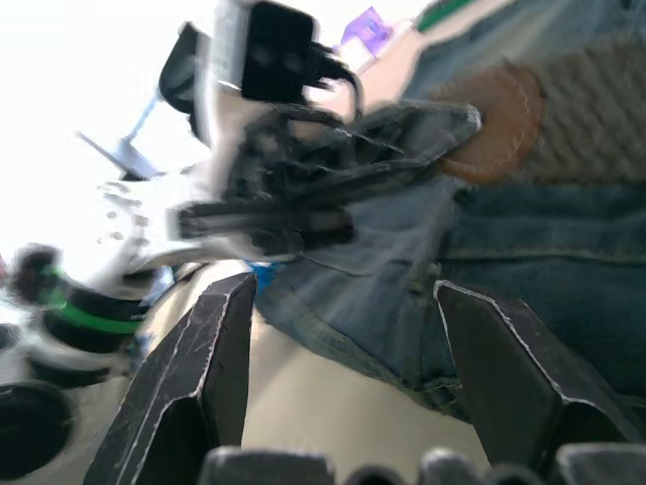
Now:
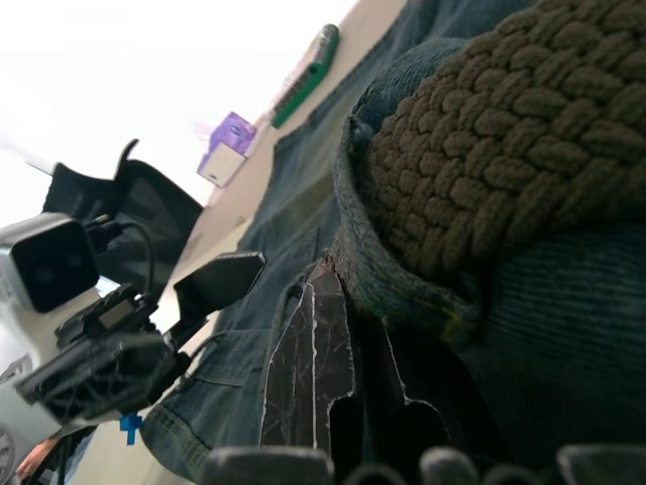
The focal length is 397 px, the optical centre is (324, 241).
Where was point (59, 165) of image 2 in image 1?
[190, 22]
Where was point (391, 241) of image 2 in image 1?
moved
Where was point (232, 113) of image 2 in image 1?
[372, 8]
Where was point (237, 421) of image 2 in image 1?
[353, 302]
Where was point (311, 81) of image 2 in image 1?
out of view
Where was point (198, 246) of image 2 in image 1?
hidden
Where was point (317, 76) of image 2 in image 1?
out of view
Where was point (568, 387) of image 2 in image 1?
on the gripper
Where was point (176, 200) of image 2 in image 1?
hidden
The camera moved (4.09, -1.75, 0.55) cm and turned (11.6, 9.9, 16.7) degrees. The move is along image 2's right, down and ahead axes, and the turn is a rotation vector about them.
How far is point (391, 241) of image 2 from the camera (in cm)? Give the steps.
Match in image 1: it moved, so can't triangulate
Depth ≈ 6.6 cm
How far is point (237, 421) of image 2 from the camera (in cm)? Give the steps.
Match in image 1: (353, 302)
Lens distortion: small
With the camera's turn undone = (353, 302) rotated by (-11.6, -9.9, -16.7) degrees = (314, 385)
Shift in x = 314 − 237 = 77 px
Pixels from centre = 314 − 324 = -10 px
Depth = (focal length × move right − pixels from centre × move ahead) / shift = (397 × 4.09 − (-10) × 0.55) / 77 = (1623.73 − (-5.5)) / 77 = 1629.23 / 77 = 21.2 cm
